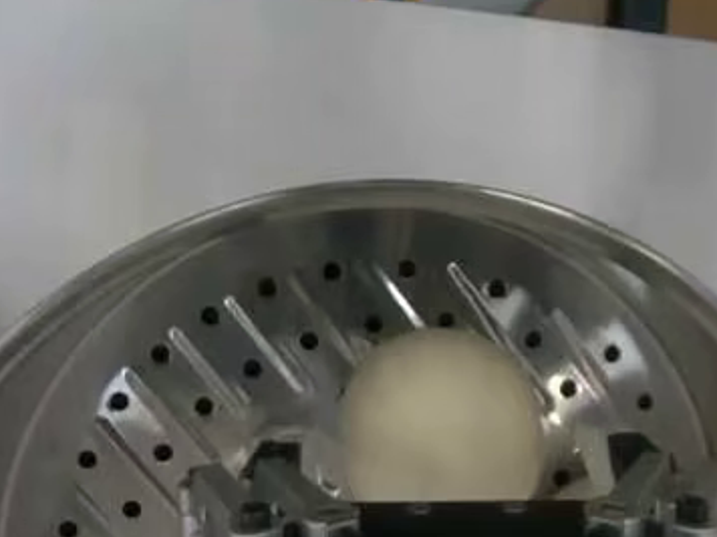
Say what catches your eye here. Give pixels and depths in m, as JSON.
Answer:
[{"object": "bun", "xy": [442, 415], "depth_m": 0.223}]

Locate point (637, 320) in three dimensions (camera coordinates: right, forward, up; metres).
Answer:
(0.107, 0.245, -0.020)

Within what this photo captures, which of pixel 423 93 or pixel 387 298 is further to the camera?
pixel 423 93

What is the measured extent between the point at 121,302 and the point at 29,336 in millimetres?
63

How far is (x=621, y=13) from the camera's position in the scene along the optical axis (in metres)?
1.06

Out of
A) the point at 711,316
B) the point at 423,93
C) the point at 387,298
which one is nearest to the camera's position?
the point at 711,316

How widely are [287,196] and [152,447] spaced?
0.423 ft

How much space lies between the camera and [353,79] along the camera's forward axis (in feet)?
1.28

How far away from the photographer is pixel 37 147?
381 mm

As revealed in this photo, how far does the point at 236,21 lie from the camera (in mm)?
383

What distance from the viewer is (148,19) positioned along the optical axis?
380mm

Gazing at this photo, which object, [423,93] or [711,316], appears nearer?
[711,316]

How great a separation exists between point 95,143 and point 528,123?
0.25 metres

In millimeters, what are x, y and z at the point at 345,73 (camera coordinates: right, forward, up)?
(-6, 388, 112)

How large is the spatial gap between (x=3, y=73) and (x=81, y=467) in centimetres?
23.4

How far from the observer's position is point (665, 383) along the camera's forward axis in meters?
0.24

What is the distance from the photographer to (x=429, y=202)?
184mm

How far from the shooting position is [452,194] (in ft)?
0.59
